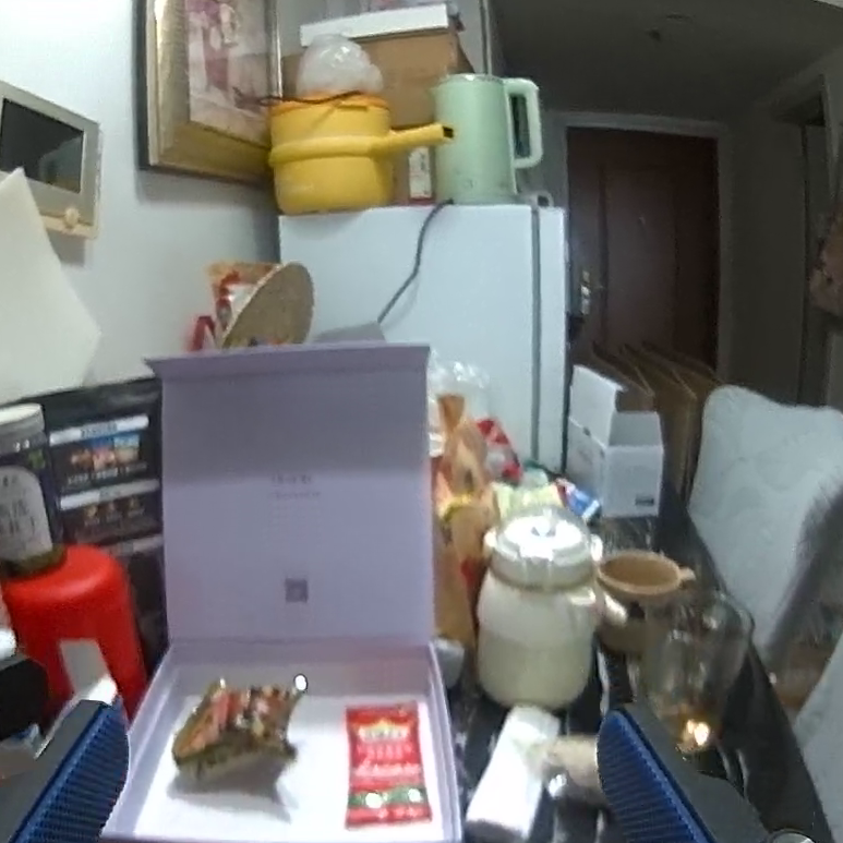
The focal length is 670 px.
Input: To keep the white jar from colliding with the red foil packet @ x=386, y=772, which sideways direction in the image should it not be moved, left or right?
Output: left
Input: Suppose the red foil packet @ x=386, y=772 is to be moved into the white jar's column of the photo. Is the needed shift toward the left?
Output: no
